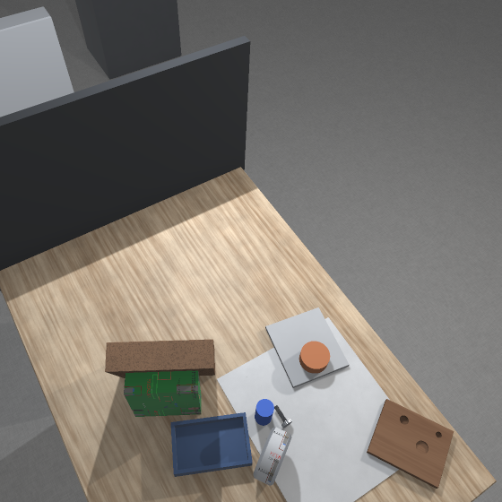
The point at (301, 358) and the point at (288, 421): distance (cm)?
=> 12
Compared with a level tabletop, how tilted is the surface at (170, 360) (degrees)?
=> 16
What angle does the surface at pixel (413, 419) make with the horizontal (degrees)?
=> 1
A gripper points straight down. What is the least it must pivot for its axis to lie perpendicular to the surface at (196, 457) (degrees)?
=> 0
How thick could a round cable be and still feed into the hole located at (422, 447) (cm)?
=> 2
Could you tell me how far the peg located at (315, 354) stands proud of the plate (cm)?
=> 2
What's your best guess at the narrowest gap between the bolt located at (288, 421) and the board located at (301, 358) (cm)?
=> 5
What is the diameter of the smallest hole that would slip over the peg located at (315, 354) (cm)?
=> 5
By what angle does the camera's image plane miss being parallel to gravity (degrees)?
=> 56
